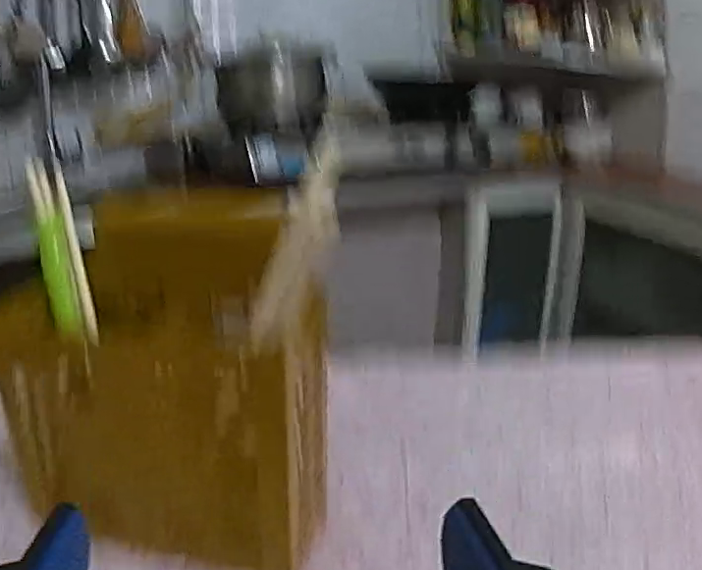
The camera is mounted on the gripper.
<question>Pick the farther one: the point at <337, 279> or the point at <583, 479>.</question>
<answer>the point at <337, 279></answer>
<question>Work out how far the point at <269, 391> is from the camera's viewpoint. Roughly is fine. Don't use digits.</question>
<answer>twenty-three centimetres</answer>
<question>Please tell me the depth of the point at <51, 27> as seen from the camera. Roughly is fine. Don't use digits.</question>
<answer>one hundred nineteen centimetres</answer>
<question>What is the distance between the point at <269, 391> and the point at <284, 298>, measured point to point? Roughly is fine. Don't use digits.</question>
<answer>four centimetres</answer>
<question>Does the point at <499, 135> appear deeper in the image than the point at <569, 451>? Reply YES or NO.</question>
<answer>YES</answer>
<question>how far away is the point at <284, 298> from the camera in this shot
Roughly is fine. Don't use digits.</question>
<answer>twenty-two centimetres</answer>
